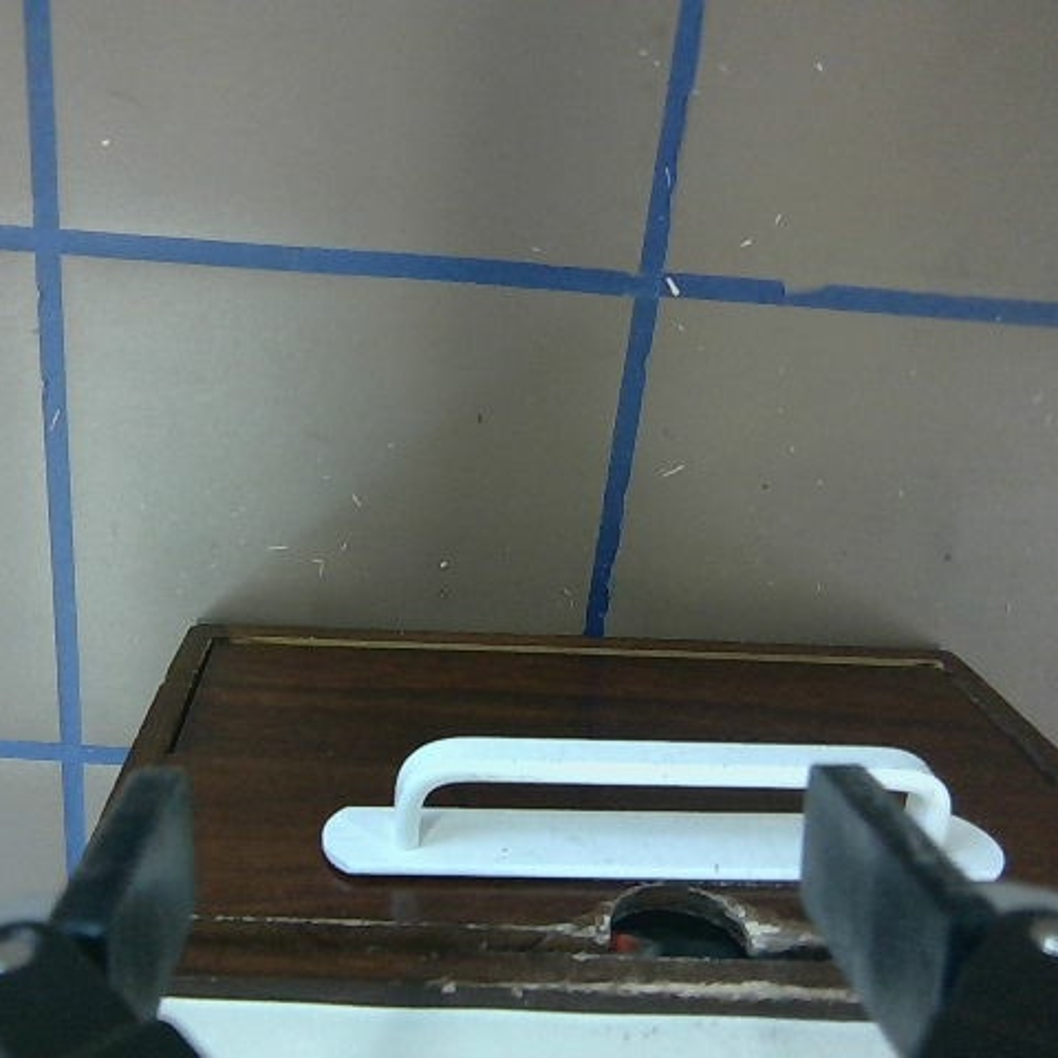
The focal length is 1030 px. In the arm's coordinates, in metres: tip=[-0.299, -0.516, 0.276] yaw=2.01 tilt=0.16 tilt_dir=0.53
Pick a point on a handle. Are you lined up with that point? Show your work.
Handle: pixel (578, 761)
Going straight down, the gripper lands at: (454, 376)
Error right in the picture ≈ 0.032 m
Error up in the picture ≈ -0.078 m
Picture right, in the arm's axes = (cos(yaw), sin(yaw)) = (cos(2.01), sin(2.01)) = (-0.425, 0.905)
Picture up, in the arm's axes = (-sin(yaw), cos(yaw)) = (-0.905, -0.425)
Move = error right * picture right + error up * picture up = 0.032 * (-0.425, 0.905) + (-0.078) * (-0.905, -0.425) = (0.057, 0.062) m
Target = tip + move = (-0.299, -0.516) + (0.057, 0.062) = (-0.242, -0.454) m
Length of the move = sqrt(0.057^2 + 0.062^2) = 0.084 m
Lined up (within 0.02 m)? 0.084 >= 0.02, so no
